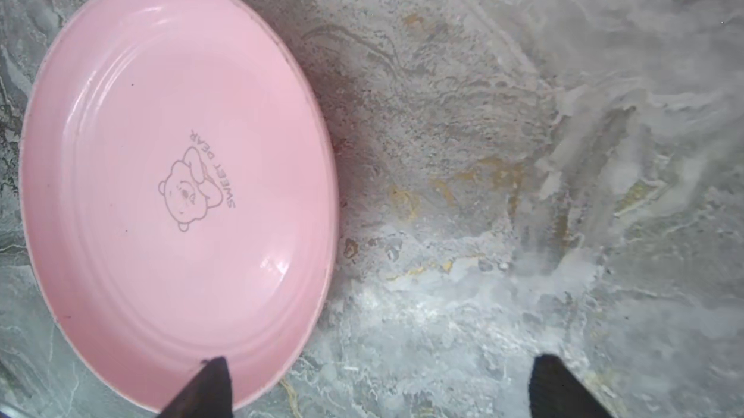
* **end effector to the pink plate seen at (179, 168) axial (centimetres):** 13.5
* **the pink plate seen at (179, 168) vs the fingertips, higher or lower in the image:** higher
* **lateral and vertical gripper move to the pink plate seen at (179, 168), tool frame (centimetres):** 10.8 left, 2.1 down
